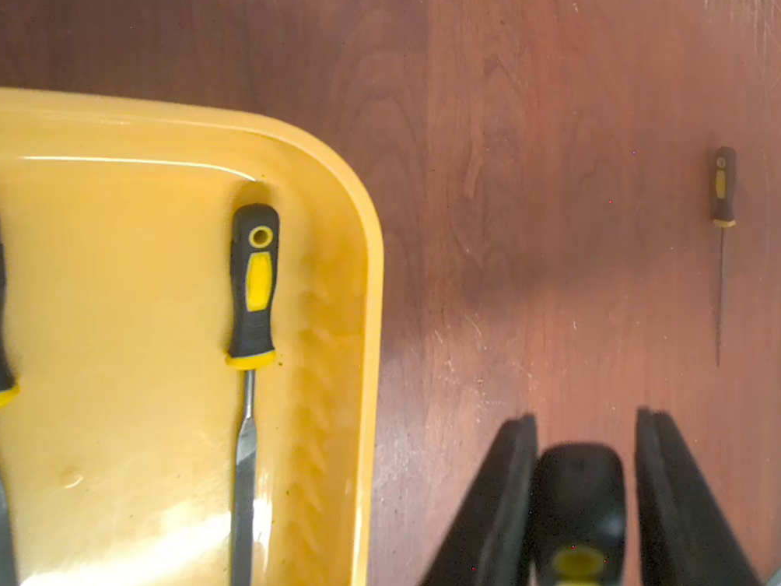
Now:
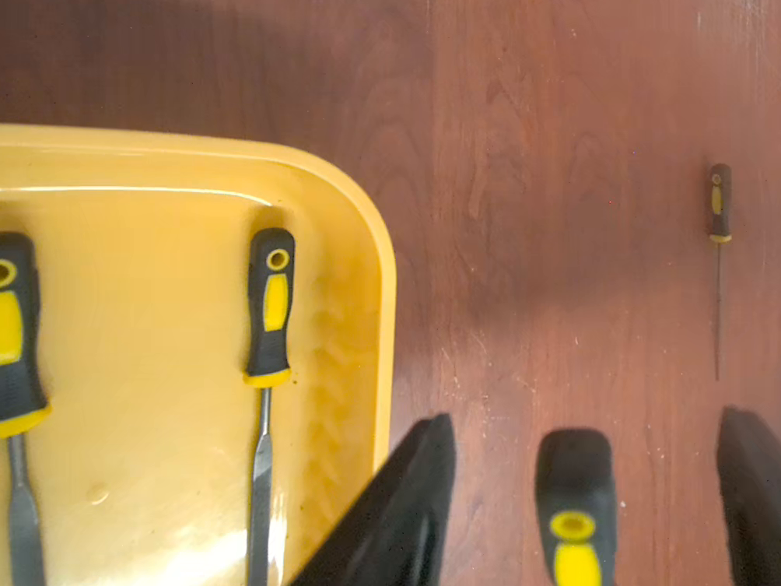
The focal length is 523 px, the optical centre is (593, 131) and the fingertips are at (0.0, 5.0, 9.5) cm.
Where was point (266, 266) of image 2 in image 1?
[249, 243]
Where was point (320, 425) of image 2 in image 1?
[306, 409]
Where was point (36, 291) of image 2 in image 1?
[0, 266]
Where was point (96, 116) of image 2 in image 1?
[65, 80]
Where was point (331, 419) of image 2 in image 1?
[319, 404]
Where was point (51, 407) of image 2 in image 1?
[19, 387]
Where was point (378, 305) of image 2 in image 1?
[364, 287]
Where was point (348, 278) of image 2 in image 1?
[336, 259]
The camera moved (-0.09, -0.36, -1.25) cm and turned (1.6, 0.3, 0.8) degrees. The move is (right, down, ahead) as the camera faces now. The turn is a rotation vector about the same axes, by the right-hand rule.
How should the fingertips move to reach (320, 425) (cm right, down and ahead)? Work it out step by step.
In image 1: (306, 409)
Lens distortion: small
With the camera's turn undone = (306, 409) rotated by (-1.6, -0.3, -0.8) degrees = (302, 433)
Shift in x = 302 - 320 = -18 px
Pixels from centre = 302 - 593 = -291 px
Depth = (focal length * move right - pixels from centre * move ahead) / shift = (523 * (-0.09) - (-291) * (-1.25)) / (-18) = (-47.07 - 363.75) / (-18) = -410.82 / (-18) = 22.8 cm
Right of the camera: about -11.9 cm
Down from the camera: about 12.0 cm
Offset = (right, down, depth) - fingertips = (-11.9, 12.0, 22.8) - (0.0, 5.0, 9.5) = (-11.9, 7.0, 13.3) cm
If I closed now, would that point be between the fingertips? no
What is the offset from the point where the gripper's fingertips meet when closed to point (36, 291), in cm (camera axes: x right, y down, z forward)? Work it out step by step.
In image 1: (0, 266)
Lens distortion: small
With the camera's turn undone = (0, 266) rotated by (-1.6, -0.3, -0.8) degrees = (-9, 291)
Shift in x = -9 - 36 = -45 px
Pixels from centre = -9 - 593 = -602 px
Depth = (focal length * move right - pixels from centre * move ahead) / shift = (523 * (-0.09) - (-602) * (-1.25)) / (-45) = (-47.07 - 752.5) / (-45) = -799.57 / (-45) = 17.8 cm
Right of the camera: about -19.1 cm
Down from the camera: about 5.1 cm
Offset = (right, down, depth) - fingertips = (-19.1, 5.1, 17.8) - (0.0, 5.0, 9.5) = (-19.1, 0.1, 8.3) cm
If I closed now, would that point be between the fingertips? no
